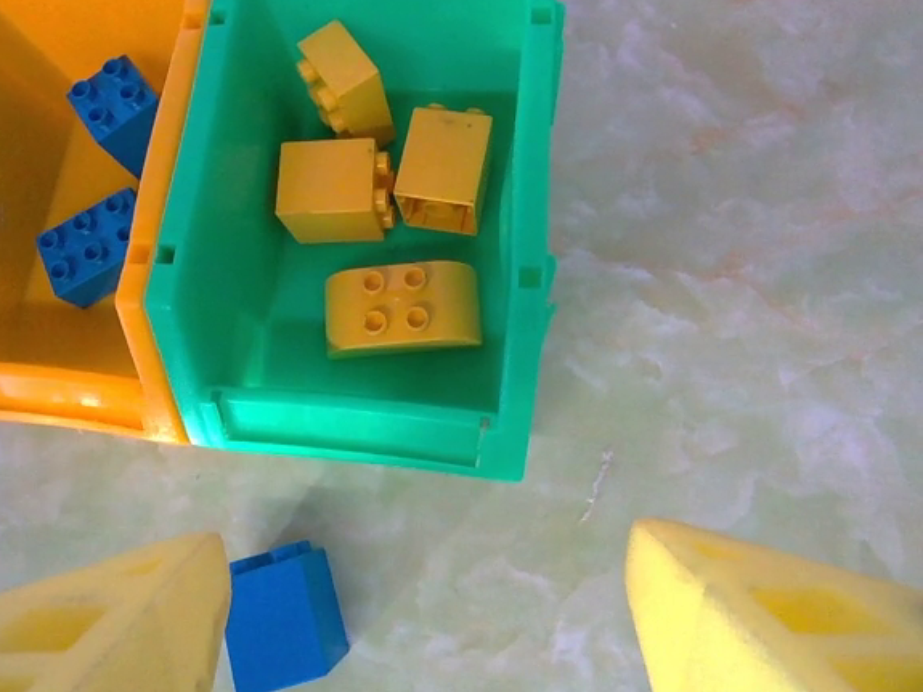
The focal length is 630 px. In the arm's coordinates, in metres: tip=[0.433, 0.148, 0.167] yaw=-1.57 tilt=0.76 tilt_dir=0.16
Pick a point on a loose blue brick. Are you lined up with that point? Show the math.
Loose blue brick: pixel (281, 615)
Going straight down, the gripper lands at: (487, 529)
Gap right in the image: about -0.068 m
Gap up in the image: about -0.026 m
Image right, in the arm's axes = (cos(yaw), sin(yaw)) = (cos(-1.57), sin(-1.57)) = (0.001, -1.000)
Image up, in the arm's axes = (-sin(yaw), cos(yaw)) = (1.000, 0.001)
Move = gap right * image right + gap up * image up = -0.068 * (0.001, -1.000) + (-0.026) * (1.000, 0.001) = (-0.026, 0.068) m
Goal = tip + move = (0.433, 0.148) + (-0.026, 0.068) = (0.407, 0.216) m
Distance to move = sqrt((-0.026)^2 + 0.068^2) = 0.073 m
Lined up (within 0.02 m)? 0.073 >= 0.02, so no
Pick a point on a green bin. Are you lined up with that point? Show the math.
Green bin: pixel (361, 426)
Going straight down, the gripper lands at: (487, 529)
Gap right in the image: about -0.038 m
Gap up in the image: about 0.035 m
Image right, in the arm's axes = (cos(yaw), sin(yaw)) = (cos(-1.57), sin(-1.57)) = (0.001, -1.000)
Image up, in the arm's axes = (-sin(yaw), cos(yaw)) = (1.000, 0.001)
Move = gap right * image right + gap up * image up = -0.038 * (0.001, -1.000) + 0.035 * (1.000, 0.001) = (0.035, 0.038) m
Goal = tip + move = (0.433, 0.148) + (0.035, 0.038) = (0.468, 0.186) m
Distance to move = sqrt(0.035^2 + 0.038^2) = 0.052 m
Lined up (within 0.02 m)? 0.052 >= 0.02, so no
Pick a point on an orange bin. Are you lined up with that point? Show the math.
Orange bin: pixel (24, 390)
Going straight down, the gripper lands at: (487, 529)
Gap right in the image: about -0.167 m
Gap up in the image: about 0.053 m
Image right, in the arm's axes = (cos(yaw), sin(yaw)) = (cos(-1.57), sin(-1.57)) = (0.001, -1.000)
Image up, in the arm's axes = (-sin(yaw), cos(yaw)) = (1.000, 0.001)
Move = gap right * image right + gap up * image up = -0.167 * (0.001, -1.000) + 0.053 * (1.000, 0.001) = (0.053, 0.167) m
Goal = tip + move = (0.433, 0.148) + (0.053, 0.167) = (0.486, 0.315) m
Distance to move = sqrt(0.053^2 + 0.167^2) = 0.175 m
Lined up (within 0.02 m)? 0.175 >= 0.02, so no
